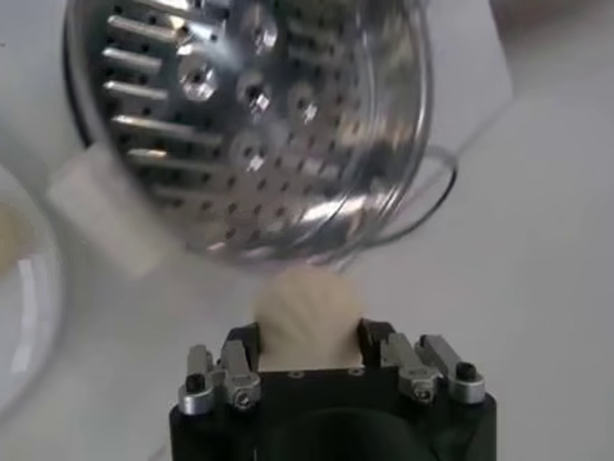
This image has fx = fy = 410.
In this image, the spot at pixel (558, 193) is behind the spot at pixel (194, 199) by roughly 211 millimeters.
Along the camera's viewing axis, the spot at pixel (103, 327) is 450 millimeters out.
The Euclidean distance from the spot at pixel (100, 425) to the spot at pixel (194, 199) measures 313 millimeters.
